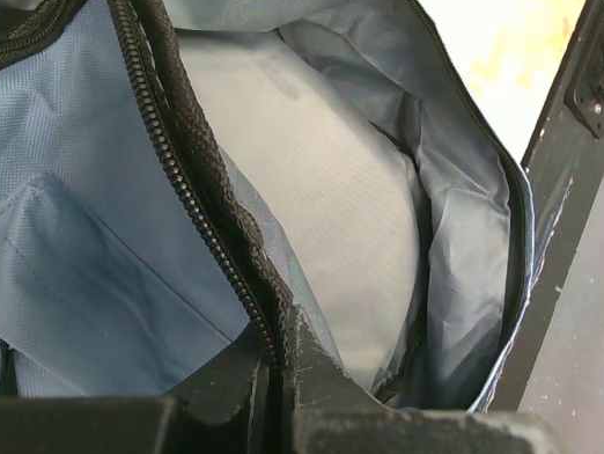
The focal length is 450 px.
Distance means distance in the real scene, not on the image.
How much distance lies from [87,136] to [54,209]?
0.033 meters

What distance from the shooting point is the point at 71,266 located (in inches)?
7.50

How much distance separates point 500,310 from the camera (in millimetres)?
259

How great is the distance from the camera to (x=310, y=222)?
10.27 inches

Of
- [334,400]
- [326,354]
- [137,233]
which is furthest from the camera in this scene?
[137,233]

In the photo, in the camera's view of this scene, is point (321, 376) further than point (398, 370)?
No

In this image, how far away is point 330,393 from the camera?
0.255ft

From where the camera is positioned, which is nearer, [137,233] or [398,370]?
[137,233]

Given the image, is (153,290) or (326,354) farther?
(153,290)

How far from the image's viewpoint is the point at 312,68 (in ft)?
0.880

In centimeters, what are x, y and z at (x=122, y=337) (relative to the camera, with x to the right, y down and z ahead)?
(-7.9, 4.9, 19.7)

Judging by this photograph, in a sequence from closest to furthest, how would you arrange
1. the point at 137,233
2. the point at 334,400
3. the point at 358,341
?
the point at 334,400
the point at 137,233
the point at 358,341

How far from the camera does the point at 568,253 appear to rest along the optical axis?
0.443m

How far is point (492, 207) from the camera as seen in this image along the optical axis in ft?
0.857

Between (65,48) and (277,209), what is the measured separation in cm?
12.4

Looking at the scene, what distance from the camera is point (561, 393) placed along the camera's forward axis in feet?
1.460

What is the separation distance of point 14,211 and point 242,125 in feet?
0.380

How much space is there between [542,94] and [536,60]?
0.031 meters

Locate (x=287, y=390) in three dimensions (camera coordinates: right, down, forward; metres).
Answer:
(-0.003, 0.030, 0.080)

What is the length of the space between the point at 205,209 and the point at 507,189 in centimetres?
20.1

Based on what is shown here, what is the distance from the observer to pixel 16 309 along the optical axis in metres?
0.178

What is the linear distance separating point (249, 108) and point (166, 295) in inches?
4.38

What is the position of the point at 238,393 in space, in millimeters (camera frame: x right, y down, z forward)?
(-11, 29, 78)
